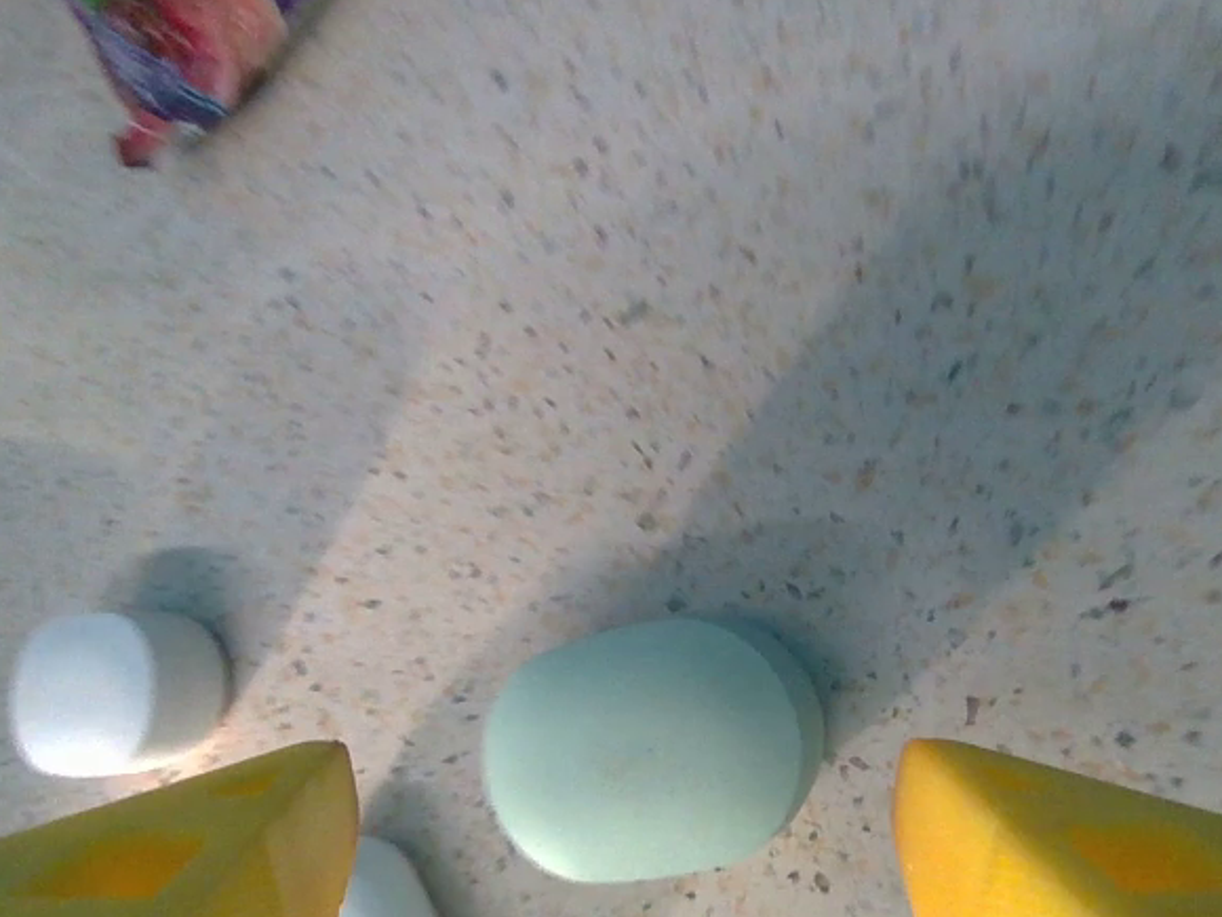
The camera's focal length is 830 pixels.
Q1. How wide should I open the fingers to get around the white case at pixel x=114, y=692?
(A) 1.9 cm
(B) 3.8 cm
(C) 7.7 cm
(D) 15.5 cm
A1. (B)

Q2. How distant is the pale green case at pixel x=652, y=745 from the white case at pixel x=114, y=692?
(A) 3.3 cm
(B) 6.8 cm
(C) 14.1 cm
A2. (C)

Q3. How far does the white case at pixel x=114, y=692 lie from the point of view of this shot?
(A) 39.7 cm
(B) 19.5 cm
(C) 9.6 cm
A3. (B)

